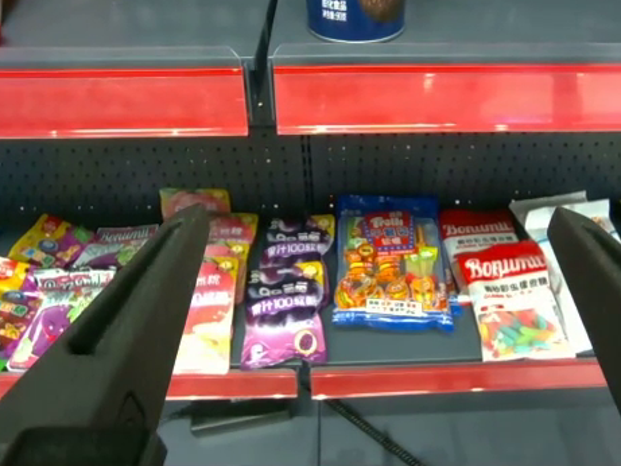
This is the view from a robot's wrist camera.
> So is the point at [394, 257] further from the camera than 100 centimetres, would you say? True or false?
False
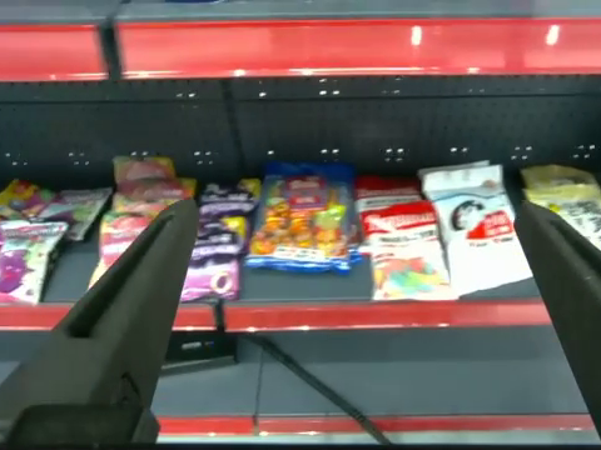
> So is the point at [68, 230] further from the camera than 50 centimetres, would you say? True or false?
True
